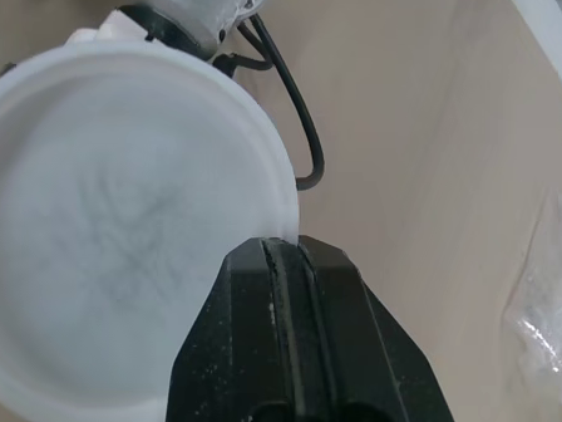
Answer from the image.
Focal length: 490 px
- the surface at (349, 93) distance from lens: 36 cm
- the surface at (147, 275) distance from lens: 11 cm
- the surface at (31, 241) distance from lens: 10 cm
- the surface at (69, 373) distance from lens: 10 cm
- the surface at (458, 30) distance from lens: 49 cm
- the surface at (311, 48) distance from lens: 34 cm
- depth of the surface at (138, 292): 11 cm
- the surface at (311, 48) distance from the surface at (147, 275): 27 cm
